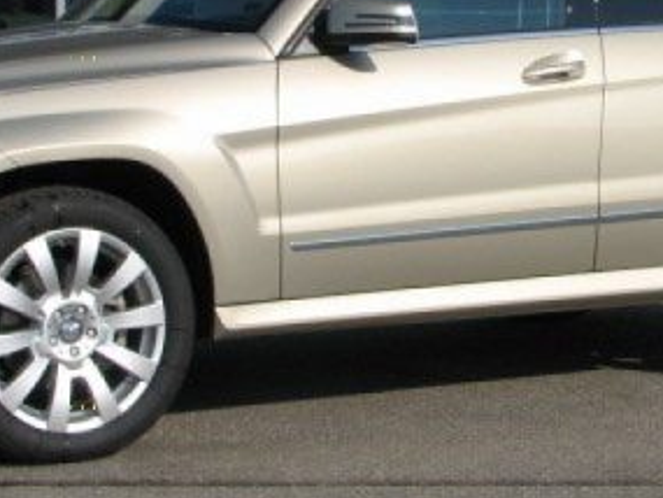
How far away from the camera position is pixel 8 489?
206 inches

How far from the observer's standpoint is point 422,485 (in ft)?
17.5

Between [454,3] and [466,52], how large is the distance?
199 millimetres

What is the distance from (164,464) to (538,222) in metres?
1.46

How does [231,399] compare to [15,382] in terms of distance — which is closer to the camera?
[15,382]

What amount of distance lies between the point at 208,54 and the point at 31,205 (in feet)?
2.39

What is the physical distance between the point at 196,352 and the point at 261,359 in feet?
0.90

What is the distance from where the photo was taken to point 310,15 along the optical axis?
5.72 meters

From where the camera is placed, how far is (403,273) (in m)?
5.84

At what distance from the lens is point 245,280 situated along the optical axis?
5.62 meters

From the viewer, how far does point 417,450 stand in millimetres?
5739

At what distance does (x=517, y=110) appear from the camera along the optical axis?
596 cm

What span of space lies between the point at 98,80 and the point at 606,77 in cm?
175

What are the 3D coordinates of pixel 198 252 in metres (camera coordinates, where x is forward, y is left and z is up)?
(5.66, 0.41, -0.01)

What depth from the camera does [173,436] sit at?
19.4 feet

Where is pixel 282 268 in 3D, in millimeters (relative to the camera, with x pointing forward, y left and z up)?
(5658, 149, -60)

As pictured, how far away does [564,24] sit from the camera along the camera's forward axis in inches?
243

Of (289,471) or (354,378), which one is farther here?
(354,378)

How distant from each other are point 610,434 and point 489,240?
728 mm

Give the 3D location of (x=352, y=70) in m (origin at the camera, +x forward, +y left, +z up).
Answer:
(5.72, -0.07, 0.55)

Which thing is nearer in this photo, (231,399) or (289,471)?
(289,471)
